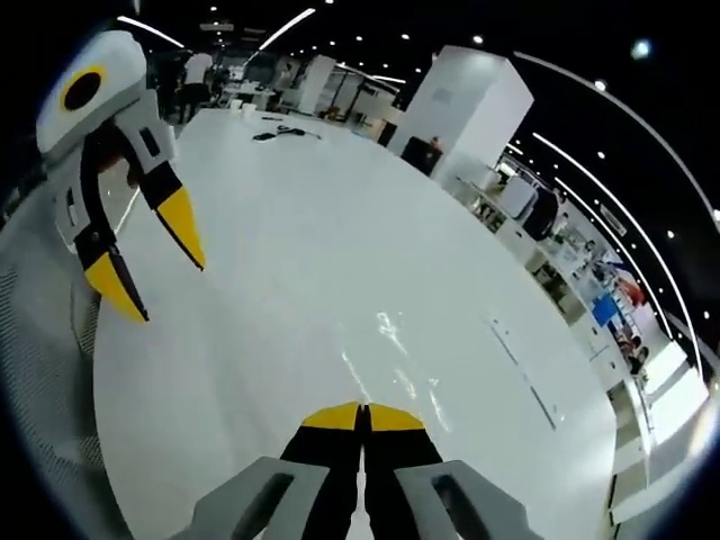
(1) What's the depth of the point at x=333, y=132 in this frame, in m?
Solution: 1.169 metres
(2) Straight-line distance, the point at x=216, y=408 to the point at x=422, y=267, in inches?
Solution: 15.8 inches
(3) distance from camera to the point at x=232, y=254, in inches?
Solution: 10.8 inches
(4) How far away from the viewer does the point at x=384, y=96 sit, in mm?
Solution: 4605 millimetres
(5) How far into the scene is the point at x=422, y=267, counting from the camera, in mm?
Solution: 442 millimetres
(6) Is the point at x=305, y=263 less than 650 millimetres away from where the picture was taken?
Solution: Yes
